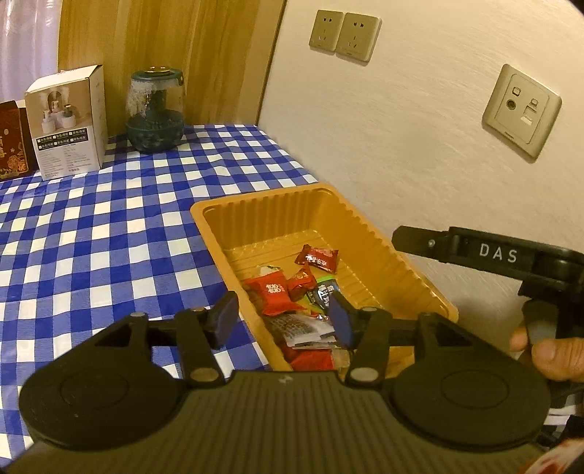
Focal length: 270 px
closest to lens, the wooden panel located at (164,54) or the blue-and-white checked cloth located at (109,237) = blue-and-white checked cloth
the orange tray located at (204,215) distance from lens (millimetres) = 309
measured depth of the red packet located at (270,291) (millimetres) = 278
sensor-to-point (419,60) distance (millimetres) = 296
